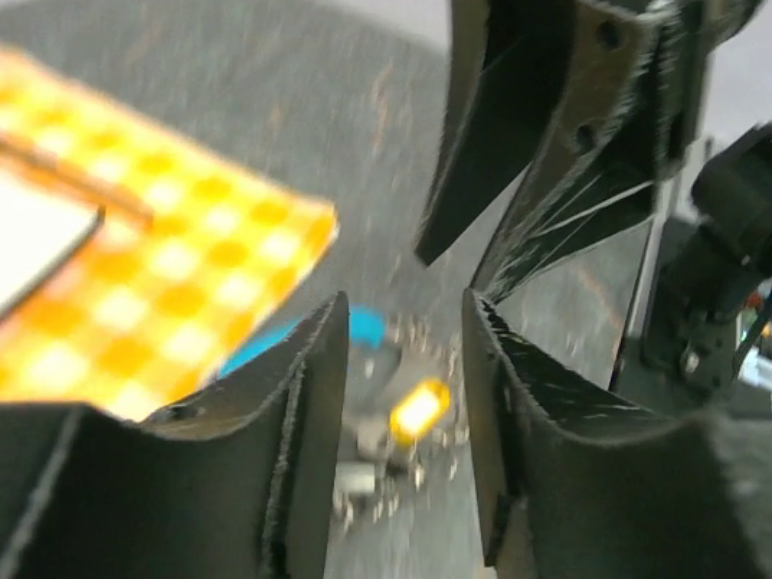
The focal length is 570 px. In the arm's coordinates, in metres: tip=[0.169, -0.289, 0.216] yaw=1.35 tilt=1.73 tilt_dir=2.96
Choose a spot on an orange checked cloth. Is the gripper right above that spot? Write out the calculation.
Orange checked cloth: pixel (154, 301)
Where the gripper would land: (336, 567)
Gap right in the picture: about -0.133 m
Gap up in the picture: about 0.144 m
Picture right, in the arm's axes = (cos(yaw), sin(yaw)) = (cos(1.35), sin(1.35)) = (0.219, 0.976)
Picture up, in the arm's axes = (-sin(yaw), cos(yaw)) = (-0.976, 0.219)
Move = gap right * picture right + gap up * picture up = -0.133 * (0.219, 0.976) + 0.144 * (-0.976, 0.219) = (-0.170, -0.098) m
Goal = tip + move = (0.169, -0.289) + (-0.170, -0.098) = (-0.001, -0.387) m
Distance to move = sqrt((-0.170)^2 + (-0.098)^2) = 0.196 m
Lined up (within 0.02 m)? 0.196 >= 0.02, so no
